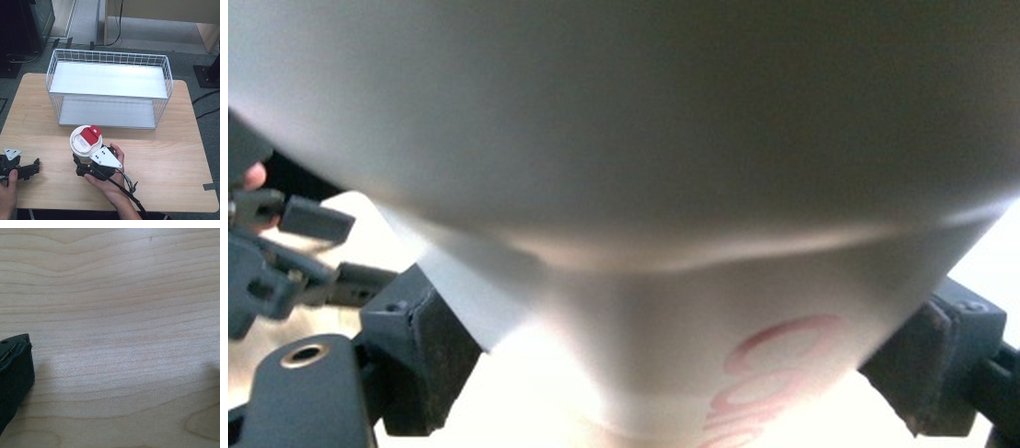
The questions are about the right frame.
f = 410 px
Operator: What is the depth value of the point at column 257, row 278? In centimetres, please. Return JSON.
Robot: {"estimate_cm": 17.5}
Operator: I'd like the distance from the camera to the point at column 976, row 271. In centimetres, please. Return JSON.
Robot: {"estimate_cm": 23.7}
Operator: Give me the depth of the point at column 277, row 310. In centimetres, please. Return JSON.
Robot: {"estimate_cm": 17.6}
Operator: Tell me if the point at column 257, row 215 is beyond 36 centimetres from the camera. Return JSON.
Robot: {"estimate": false}
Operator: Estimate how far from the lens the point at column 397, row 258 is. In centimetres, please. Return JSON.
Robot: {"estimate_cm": 29.3}
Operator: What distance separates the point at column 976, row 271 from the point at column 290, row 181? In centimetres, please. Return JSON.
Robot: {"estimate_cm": 51.1}
